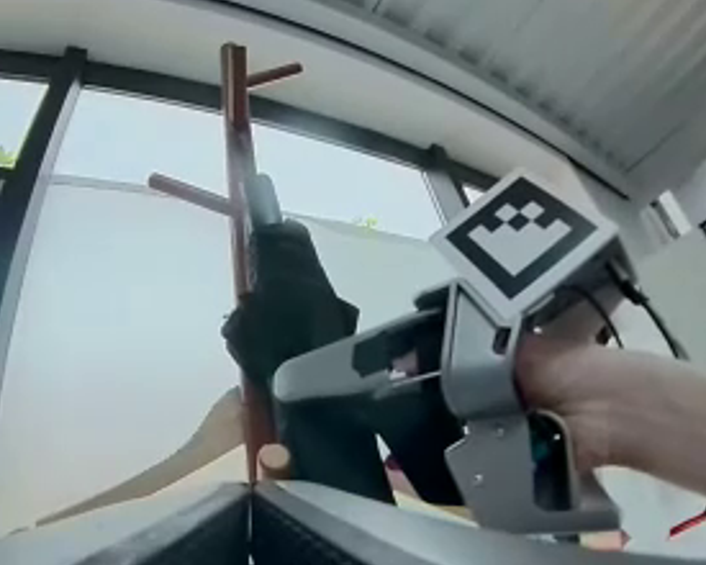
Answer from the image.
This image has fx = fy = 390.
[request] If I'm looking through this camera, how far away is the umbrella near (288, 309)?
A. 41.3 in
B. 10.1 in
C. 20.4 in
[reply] B
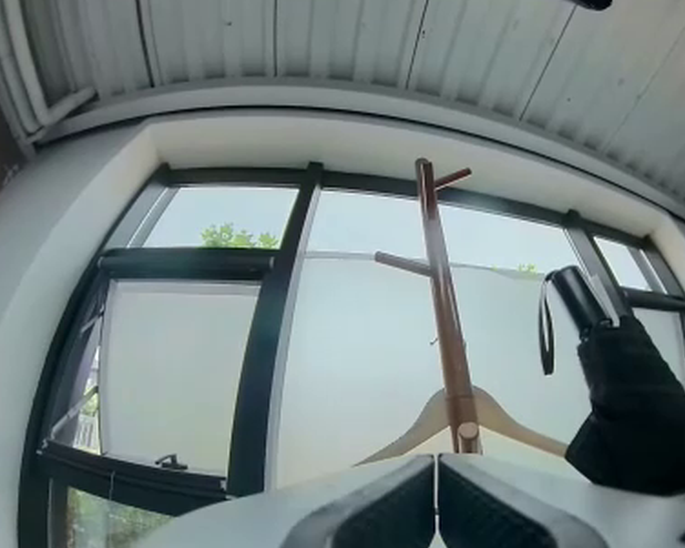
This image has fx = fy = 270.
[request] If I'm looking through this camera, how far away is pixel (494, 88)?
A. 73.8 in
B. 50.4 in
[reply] B
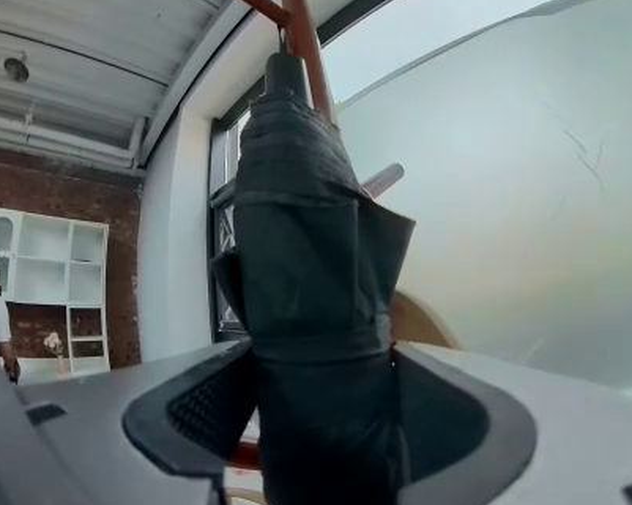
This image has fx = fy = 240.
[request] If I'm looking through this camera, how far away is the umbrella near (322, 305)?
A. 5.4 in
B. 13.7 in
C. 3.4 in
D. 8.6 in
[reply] C
